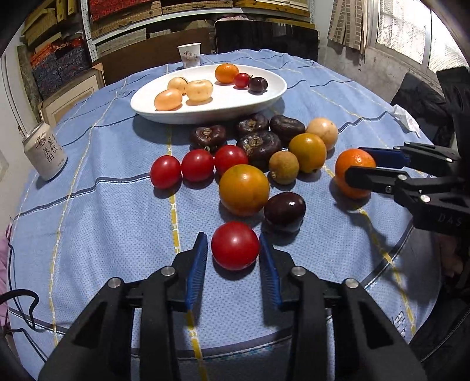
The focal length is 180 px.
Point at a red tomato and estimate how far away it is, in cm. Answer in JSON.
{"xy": [234, 243], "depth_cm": 10.1}
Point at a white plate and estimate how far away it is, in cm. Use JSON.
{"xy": [229, 109], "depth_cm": 18.0}
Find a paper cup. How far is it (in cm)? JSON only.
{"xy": [190, 52], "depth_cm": 41.0}
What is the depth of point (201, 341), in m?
0.084
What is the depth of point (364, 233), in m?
0.121
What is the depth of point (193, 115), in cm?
18.1
